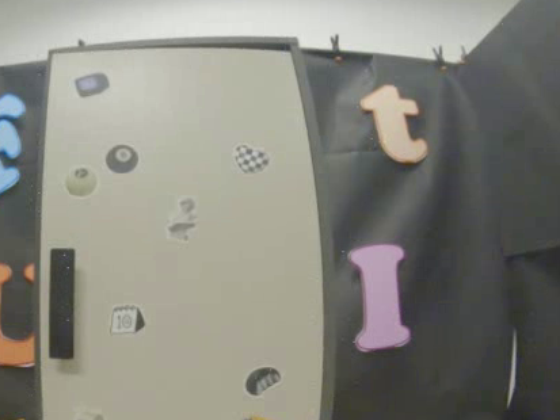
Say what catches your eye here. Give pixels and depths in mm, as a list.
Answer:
- shoe cabinet (181, 304): 465 mm

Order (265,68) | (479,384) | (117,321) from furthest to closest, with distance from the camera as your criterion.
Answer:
(479,384) > (265,68) > (117,321)

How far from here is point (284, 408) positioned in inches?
18.90

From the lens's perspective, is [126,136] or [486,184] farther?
[486,184]

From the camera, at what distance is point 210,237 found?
0.503m

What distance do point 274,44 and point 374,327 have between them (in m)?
0.822

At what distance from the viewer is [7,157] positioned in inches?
45.04

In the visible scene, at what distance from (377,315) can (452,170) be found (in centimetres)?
53.2

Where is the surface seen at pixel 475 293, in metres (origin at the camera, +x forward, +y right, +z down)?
(1.171, 0.577, 0.238)

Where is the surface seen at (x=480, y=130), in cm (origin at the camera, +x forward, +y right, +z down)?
(128.1, 65.2, -29.4)

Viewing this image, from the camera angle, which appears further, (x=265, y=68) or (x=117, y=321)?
(x=265, y=68)

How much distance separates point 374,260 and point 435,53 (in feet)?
2.833

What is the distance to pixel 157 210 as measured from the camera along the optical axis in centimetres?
48.8

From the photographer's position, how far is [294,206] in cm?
55.9

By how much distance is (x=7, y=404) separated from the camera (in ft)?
3.171

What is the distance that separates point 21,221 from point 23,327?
360 millimetres

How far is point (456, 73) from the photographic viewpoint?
1357 millimetres

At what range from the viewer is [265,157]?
563mm
